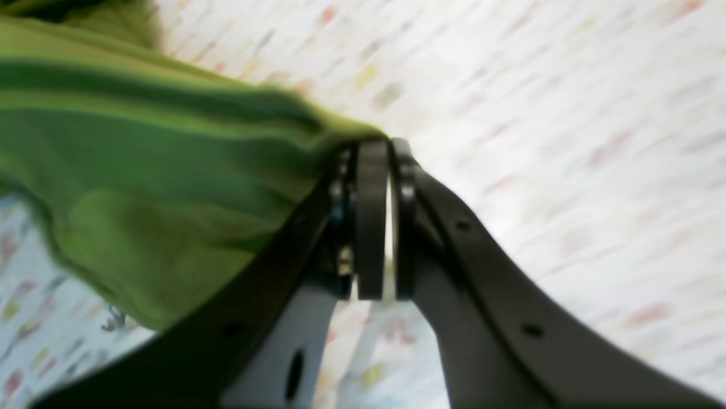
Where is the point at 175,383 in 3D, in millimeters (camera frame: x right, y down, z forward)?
(-24, 23, 48)

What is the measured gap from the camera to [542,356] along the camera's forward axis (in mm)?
51

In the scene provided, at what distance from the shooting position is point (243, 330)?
58 millimetres

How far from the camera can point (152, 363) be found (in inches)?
2.03

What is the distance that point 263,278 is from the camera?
0.07 metres

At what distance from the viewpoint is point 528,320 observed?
57 millimetres

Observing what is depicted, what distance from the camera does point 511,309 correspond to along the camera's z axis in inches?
2.34

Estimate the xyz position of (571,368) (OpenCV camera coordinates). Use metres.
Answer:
(0.028, 0.022, 0.049)

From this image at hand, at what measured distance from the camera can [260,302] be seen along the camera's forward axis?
6.4cm

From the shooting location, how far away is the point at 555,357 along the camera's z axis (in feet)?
0.17

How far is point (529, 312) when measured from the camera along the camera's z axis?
0.06 metres
